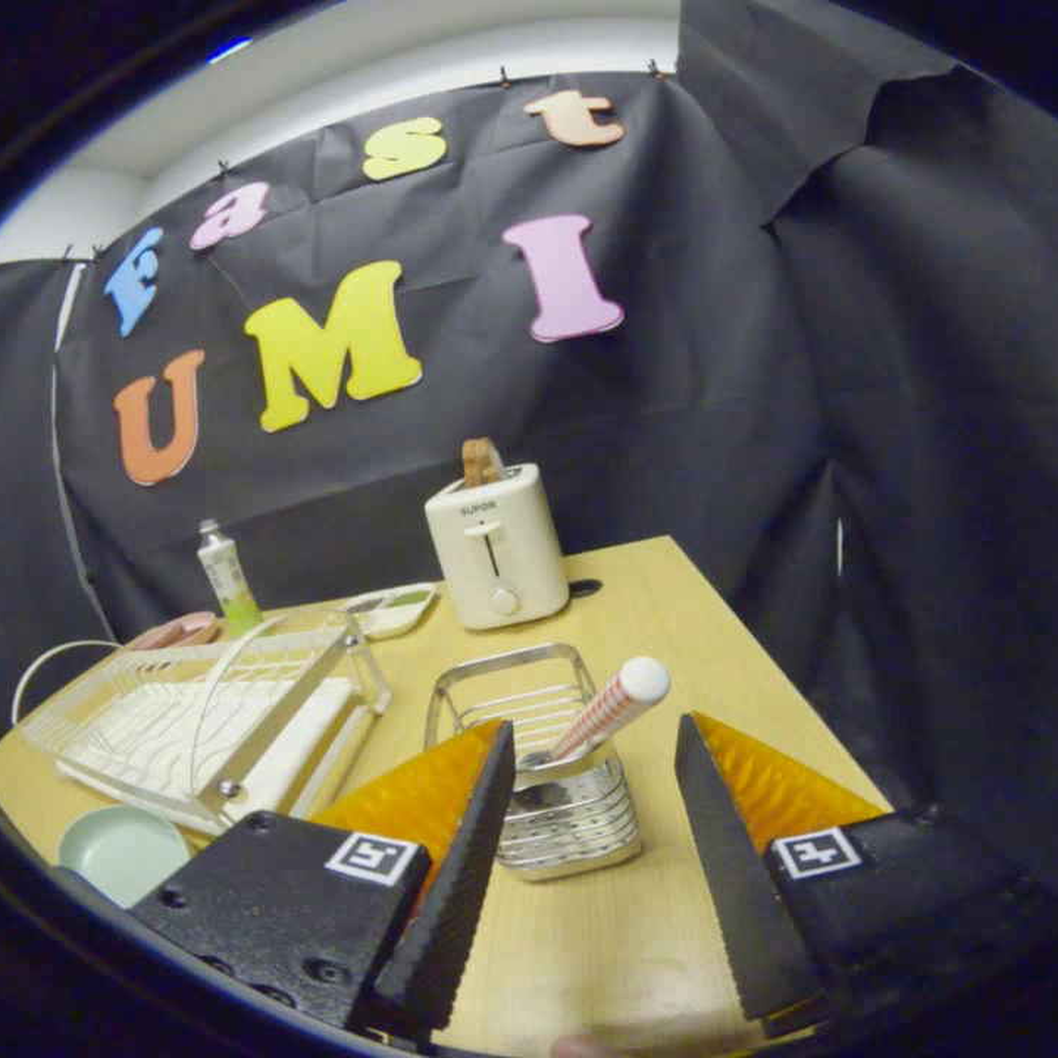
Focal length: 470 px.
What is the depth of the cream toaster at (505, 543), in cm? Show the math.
Real size ≈ 12.9 cm
Opposite edges: (438, 562), (554, 530)
Size in pixels = √((554 − 438)² + (562 − 530)²) = 120 px
Distance from the camera = focal length × real size ÷ size in pixels = 470 × 12.9 ÷ 120 = 50.5 cm
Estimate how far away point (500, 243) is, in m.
0.68
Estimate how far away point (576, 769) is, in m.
0.16
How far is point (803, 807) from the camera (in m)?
0.08
